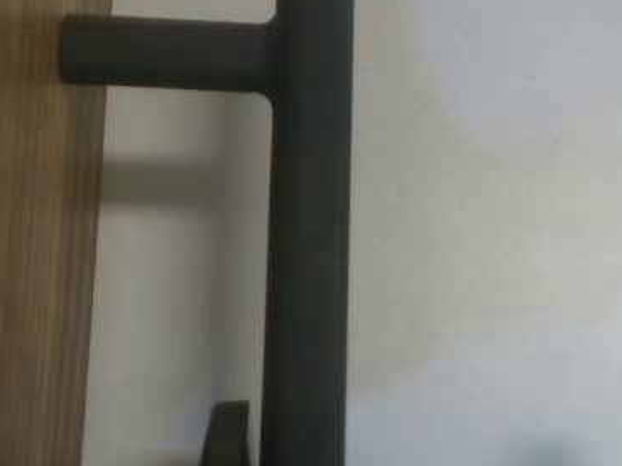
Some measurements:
How far does pixel (x=550, y=171) lie from the point of view of this shot? Answer: 26.0 cm.
What's the 3D distance pixel (x=325, y=245) to pixel (x=600, y=330)? Answer: 11.9 cm.
What distance separates pixel (x=166, y=265) from the camera? Answer: 25.2 cm.
Which is closest to the camera between pixel (x=325, y=245) and pixel (x=416, y=264)? Answer: Pixel (x=325, y=245).
If I'm looking through this camera, how far away is pixel (x=342, y=179)? Answer: 16.1 cm.
Guess how far pixel (x=585, y=22) is from the lens. Answer: 26.9 cm.
What's the depth of pixel (x=600, y=330) in this frame? Answer: 25.2 cm.
